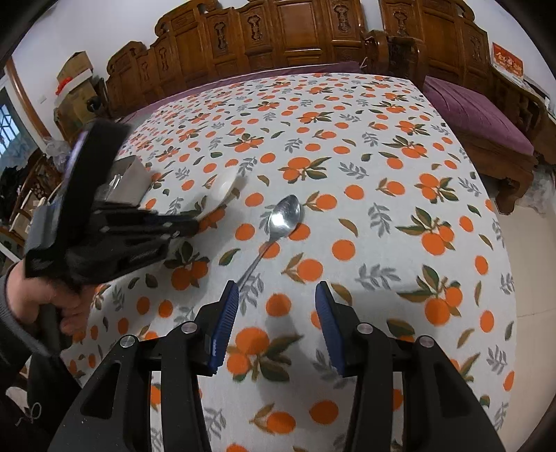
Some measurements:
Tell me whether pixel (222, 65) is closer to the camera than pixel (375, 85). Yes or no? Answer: No
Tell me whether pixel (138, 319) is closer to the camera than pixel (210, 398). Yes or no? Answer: No
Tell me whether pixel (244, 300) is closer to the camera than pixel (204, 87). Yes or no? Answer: Yes
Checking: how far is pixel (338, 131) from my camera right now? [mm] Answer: ~281 mm
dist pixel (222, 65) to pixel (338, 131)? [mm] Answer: ~1204 mm
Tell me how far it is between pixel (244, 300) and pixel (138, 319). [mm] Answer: ~127 mm
